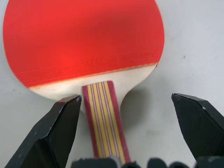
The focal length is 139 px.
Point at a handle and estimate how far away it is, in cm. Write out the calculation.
Position in the image: (105, 122)
Opposite edges: (89, 127), (120, 120)
Size in pixels = sqrt((120 - 89)**2 + (127 - 120)**2) = 32 px
True size ~ 2.5 cm
Distance = focal length * true size / size in pixels = 139 * 2.5 / 32 = 10.9 cm
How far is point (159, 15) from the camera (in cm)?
11.8
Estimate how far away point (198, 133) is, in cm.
7.4
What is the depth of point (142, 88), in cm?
12.6
